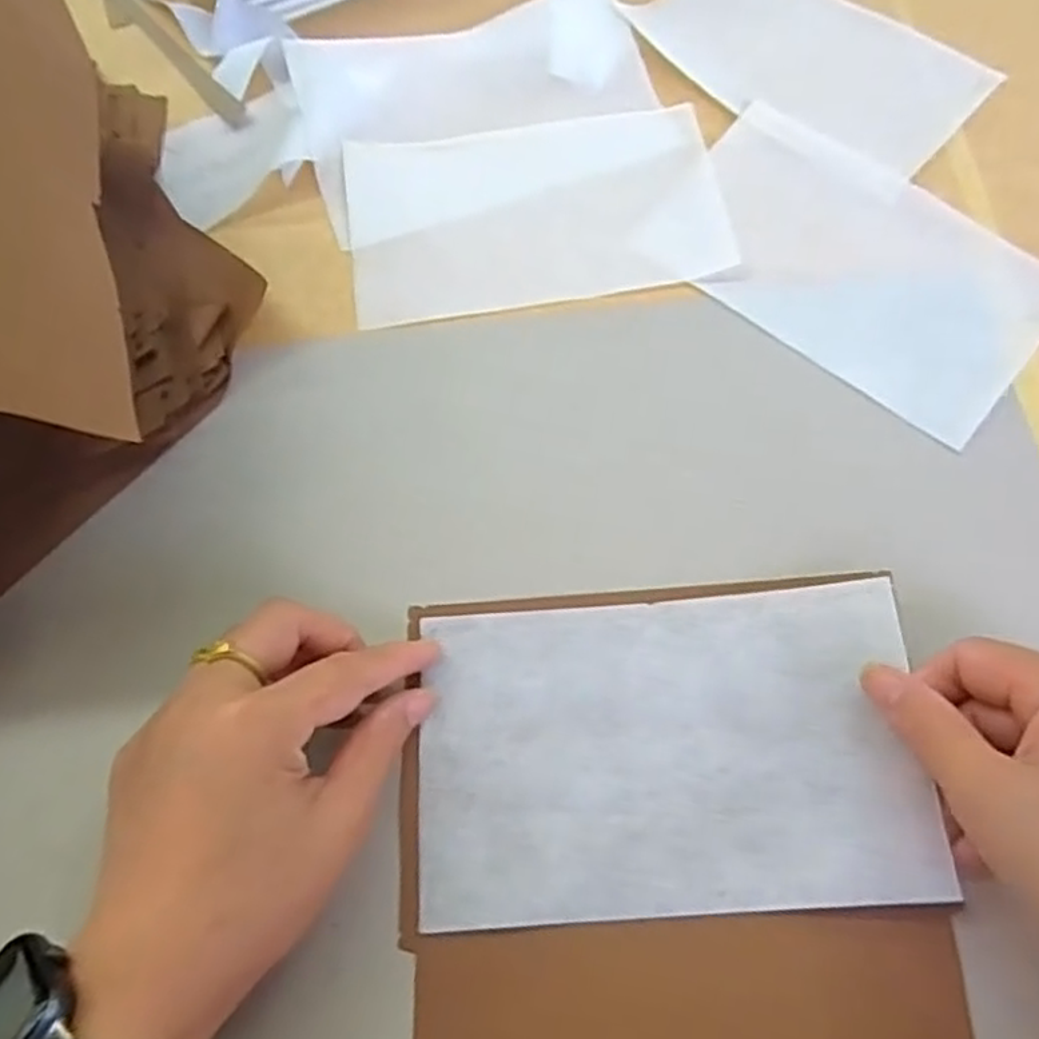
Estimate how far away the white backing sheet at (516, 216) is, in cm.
41.4
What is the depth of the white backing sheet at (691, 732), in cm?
30.6
